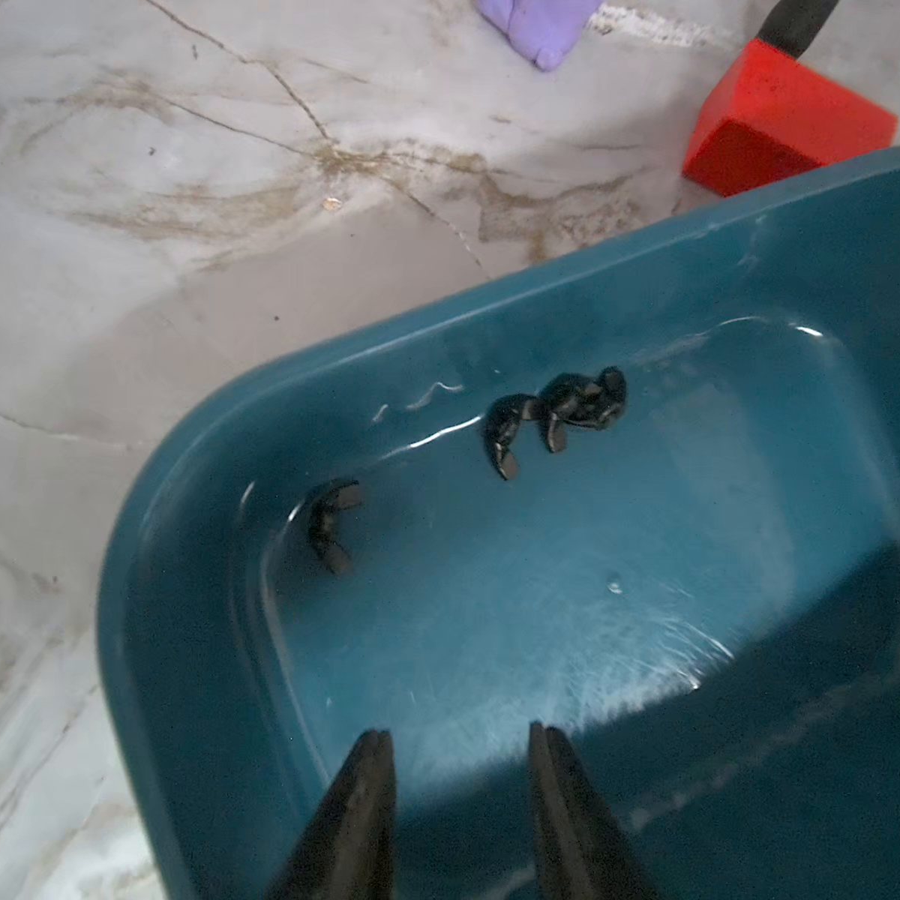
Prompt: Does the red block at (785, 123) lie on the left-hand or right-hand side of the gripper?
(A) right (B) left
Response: A

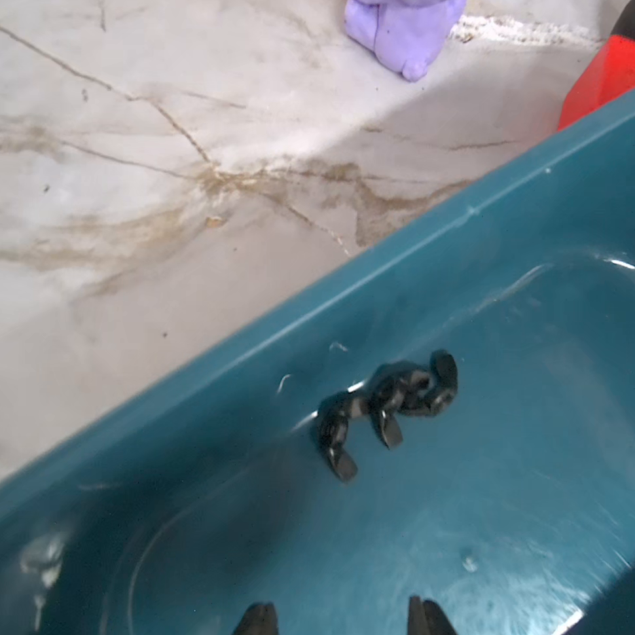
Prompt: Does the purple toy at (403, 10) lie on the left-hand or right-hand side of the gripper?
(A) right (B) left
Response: A

